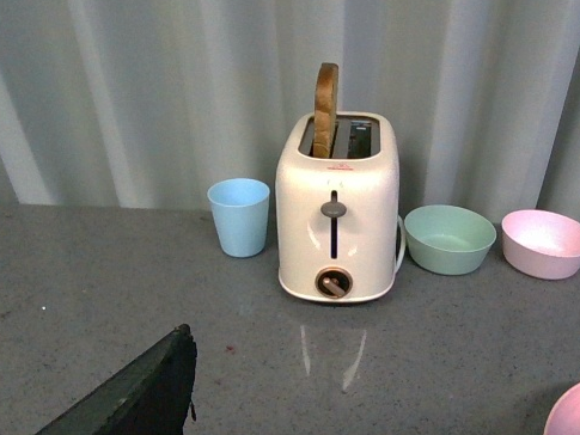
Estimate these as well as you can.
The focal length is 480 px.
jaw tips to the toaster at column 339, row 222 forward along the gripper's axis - 34 cm
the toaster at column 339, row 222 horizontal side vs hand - Left
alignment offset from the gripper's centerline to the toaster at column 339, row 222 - Left 2 cm, down 15 cm
